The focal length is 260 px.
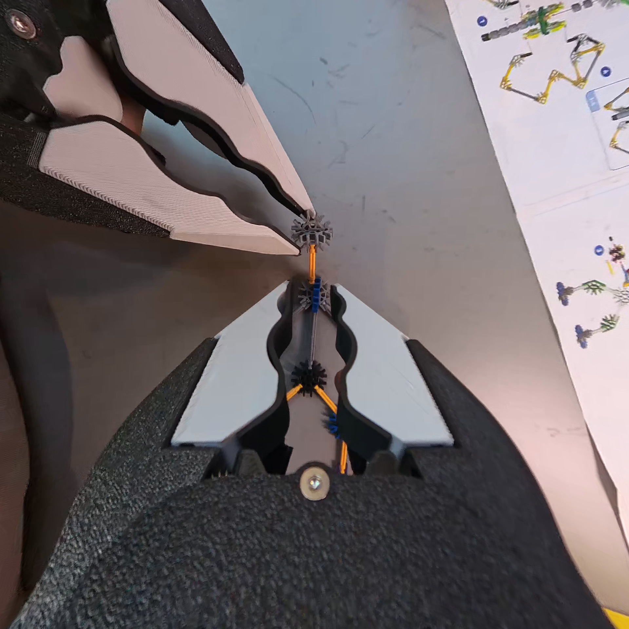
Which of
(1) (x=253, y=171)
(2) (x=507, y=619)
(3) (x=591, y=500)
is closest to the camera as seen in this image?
(2) (x=507, y=619)

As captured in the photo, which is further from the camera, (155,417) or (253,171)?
(253,171)

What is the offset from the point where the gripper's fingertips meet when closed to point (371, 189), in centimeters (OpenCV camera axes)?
(3.7, -6.7, 2.0)

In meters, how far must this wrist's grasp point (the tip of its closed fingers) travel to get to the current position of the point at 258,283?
0.041

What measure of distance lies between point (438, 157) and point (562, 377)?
0.167 metres

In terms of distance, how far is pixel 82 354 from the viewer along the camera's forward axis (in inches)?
6.56

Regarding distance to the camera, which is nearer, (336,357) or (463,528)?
(463,528)

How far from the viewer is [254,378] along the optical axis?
0.080 meters

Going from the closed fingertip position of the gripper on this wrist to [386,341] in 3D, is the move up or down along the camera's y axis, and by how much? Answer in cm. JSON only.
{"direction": "down", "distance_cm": 2.4}

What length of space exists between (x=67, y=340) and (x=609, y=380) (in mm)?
353

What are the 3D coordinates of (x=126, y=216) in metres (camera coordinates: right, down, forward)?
(-0.071, -0.037, 0.099)

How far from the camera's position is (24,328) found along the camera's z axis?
16.5 centimetres

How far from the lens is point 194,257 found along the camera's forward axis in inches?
6.66

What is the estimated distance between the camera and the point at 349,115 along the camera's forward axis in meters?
0.172

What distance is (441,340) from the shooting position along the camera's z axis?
0.173m

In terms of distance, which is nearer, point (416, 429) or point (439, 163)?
point (416, 429)

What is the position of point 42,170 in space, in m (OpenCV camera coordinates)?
(-0.088, -0.046, 0.085)

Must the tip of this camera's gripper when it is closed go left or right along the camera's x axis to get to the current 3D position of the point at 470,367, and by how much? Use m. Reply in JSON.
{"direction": "right", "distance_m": 0.102}

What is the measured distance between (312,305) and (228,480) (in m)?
0.123

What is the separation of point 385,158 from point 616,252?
6.56 inches

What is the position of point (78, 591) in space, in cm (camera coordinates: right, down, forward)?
(-3.6, 4.2, 4.0)

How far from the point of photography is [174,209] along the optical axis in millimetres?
106

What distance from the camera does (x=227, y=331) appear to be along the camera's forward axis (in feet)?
0.325

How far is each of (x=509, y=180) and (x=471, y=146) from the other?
0.033m

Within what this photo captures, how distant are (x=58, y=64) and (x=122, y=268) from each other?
0.104 metres

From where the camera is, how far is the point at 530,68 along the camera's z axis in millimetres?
174

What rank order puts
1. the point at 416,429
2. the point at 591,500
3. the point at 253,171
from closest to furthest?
the point at 416,429
the point at 253,171
the point at 591,500
